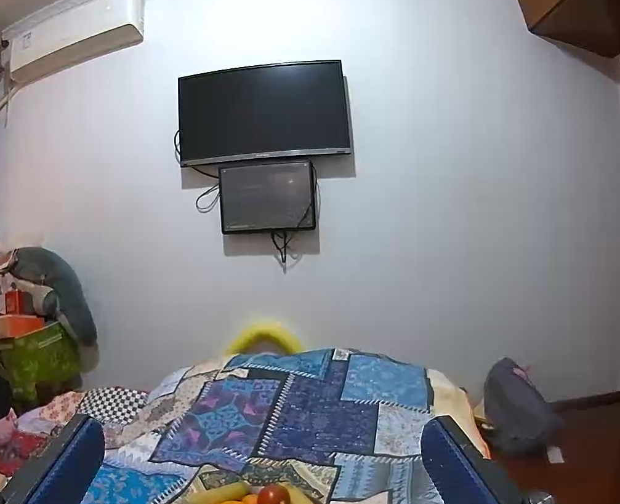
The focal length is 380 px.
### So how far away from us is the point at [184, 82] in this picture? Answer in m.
1.554 m.

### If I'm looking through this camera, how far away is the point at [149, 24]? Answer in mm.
Close to 1614 mm.

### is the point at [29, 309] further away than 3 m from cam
Nope.

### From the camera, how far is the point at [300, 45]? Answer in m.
Approximately 1.608 m.

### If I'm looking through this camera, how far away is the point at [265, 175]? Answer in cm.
It's 155.7 cm away.

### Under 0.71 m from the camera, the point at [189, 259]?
Nope.

